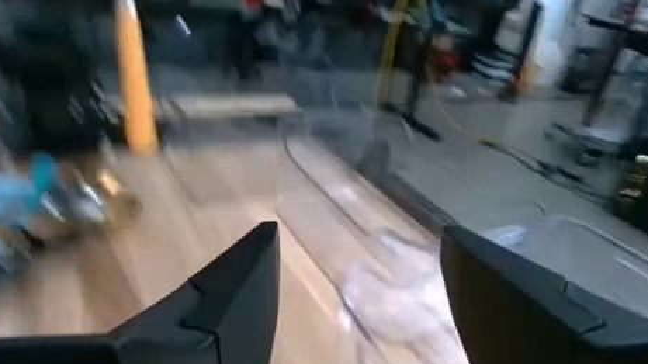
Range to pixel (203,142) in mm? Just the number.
612
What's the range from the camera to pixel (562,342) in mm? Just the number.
63
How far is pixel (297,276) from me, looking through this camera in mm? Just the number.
432
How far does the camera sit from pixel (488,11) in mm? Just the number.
4449
